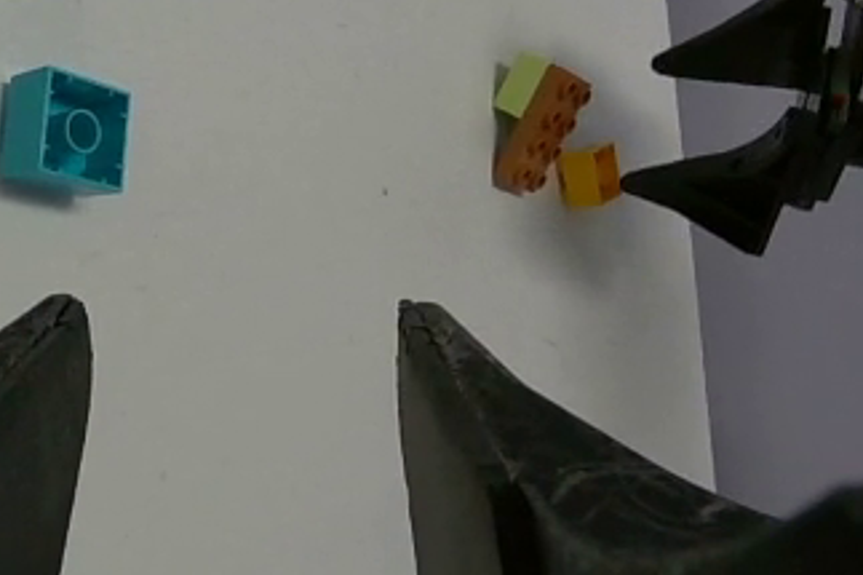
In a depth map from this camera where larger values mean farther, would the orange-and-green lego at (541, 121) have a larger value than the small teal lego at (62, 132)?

yes

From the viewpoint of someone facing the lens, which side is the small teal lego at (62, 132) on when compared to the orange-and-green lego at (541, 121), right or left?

right

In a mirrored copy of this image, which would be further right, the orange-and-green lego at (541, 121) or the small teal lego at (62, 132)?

the small teal lego

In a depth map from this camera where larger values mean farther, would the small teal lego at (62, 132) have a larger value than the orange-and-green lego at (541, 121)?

no

